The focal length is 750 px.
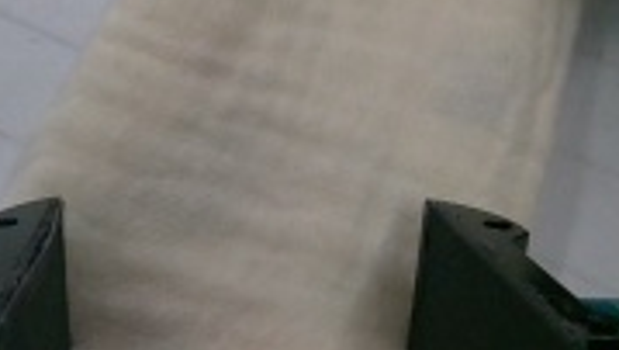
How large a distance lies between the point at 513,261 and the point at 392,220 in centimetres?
2.2

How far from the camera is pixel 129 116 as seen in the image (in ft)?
0.321

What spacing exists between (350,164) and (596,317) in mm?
40

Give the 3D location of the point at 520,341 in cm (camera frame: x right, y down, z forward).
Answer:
(2.0, 1.6, 7.6)

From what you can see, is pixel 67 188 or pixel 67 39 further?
pixel 67 39

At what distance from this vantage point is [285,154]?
0.102 m

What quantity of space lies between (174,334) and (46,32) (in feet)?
0.204

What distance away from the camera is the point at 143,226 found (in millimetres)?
94

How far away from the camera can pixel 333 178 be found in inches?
4.02

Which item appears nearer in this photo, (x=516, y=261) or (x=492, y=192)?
(x=516, y=261)

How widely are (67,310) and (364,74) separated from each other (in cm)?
5.2

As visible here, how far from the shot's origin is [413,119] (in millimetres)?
108

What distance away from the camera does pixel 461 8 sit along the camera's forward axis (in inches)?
4.62

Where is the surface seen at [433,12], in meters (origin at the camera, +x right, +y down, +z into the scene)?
(0.017, -0.024, 0.117)

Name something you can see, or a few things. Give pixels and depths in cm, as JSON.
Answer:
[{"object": "cloth", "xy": [268, 237], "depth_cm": 9.7}]

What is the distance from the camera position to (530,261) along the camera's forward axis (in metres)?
0.082

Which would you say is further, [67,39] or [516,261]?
[67,39]

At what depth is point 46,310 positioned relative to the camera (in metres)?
0.078
